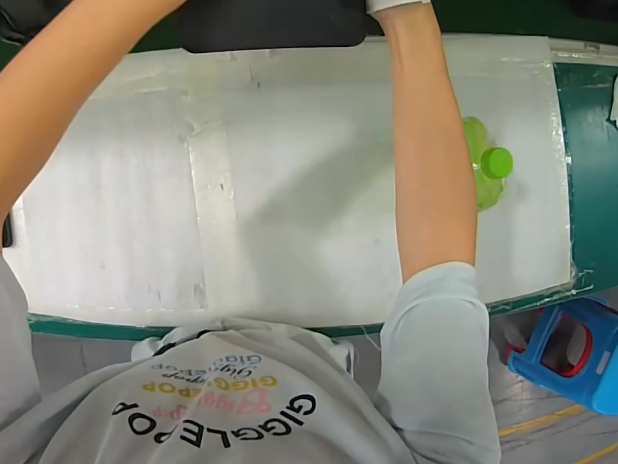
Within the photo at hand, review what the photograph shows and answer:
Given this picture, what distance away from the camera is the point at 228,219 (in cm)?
58.0

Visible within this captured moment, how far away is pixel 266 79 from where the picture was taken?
55.9 cm

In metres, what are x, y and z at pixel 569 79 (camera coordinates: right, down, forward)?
(0.468, -0.237, 0.598)

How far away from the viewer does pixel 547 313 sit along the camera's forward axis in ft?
4.359

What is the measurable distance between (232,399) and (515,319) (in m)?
1.517

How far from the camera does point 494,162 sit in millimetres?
388

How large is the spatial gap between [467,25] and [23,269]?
82.0cm

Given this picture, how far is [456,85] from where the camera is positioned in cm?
57.8

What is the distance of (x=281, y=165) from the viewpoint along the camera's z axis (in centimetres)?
57.5

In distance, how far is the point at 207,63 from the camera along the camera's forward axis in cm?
54.8

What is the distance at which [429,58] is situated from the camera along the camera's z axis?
0.276m

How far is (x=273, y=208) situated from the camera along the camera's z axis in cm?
57.9

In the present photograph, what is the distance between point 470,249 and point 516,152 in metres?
0.359

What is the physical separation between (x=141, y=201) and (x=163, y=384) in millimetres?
347

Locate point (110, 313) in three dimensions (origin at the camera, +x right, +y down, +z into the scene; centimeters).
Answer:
(-29.4, 13.1, 58.3)

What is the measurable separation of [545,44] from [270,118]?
49.0 cm

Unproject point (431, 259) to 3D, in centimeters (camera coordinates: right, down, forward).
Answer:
(9.7, 2.3, 32.4)
